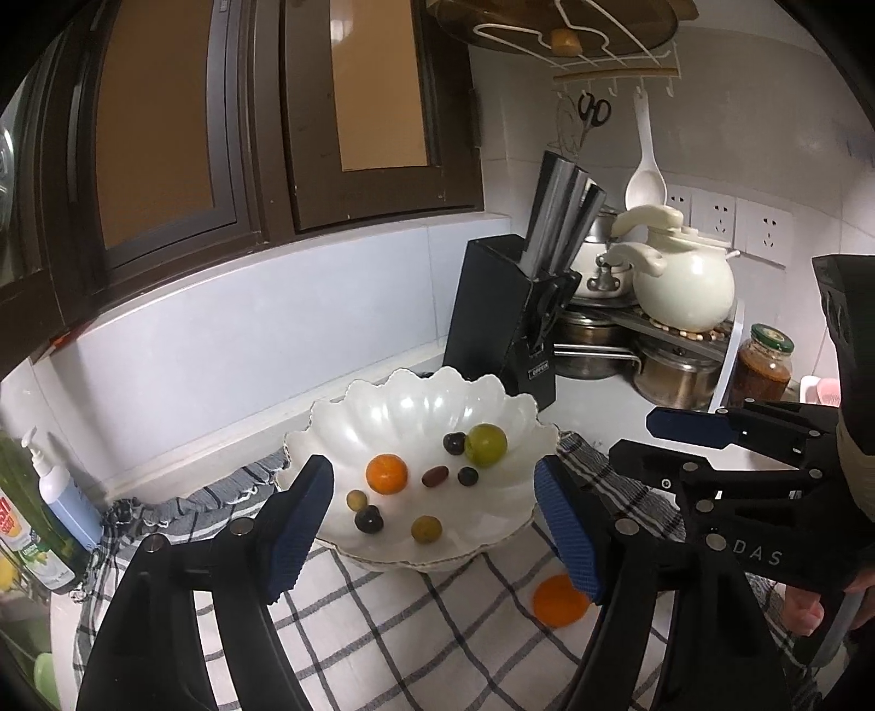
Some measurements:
The white scalloped bowl has a depth from the camera of 44 cm.
A gripper closing on the green fruit at (484, 443) needs an opening of about 5 cm.
The camera is separated from the striped cloth by 21 cm.
